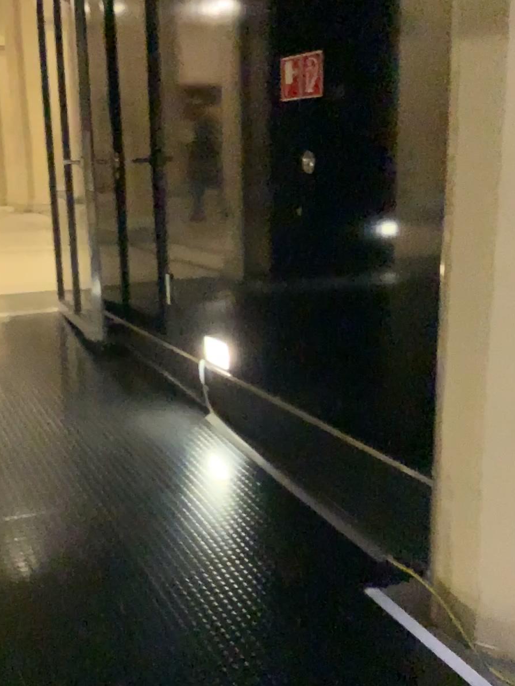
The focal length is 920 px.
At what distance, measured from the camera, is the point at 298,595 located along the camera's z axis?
285cm

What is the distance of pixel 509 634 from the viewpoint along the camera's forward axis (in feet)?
8.98

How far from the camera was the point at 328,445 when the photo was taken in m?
3.48

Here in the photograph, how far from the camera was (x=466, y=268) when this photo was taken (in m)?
2.63

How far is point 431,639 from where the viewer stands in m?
2.64

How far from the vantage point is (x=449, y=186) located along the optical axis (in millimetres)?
2645

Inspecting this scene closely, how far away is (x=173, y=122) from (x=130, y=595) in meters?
2.67

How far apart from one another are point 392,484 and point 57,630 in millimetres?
1220

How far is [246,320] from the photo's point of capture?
4.18 meters

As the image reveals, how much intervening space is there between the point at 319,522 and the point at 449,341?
3.23 ft

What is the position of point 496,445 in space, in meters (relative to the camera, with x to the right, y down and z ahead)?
(0.68, 0.29, 2.66)

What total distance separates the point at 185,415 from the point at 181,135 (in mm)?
1409

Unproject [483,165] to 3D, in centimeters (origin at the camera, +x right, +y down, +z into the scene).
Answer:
(60, -47, 254)

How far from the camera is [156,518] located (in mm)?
3377

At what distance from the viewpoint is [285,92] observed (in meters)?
3.52

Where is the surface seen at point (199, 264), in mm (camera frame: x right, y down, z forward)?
(-299, -401, 4731)

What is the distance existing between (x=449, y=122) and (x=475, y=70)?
17cm
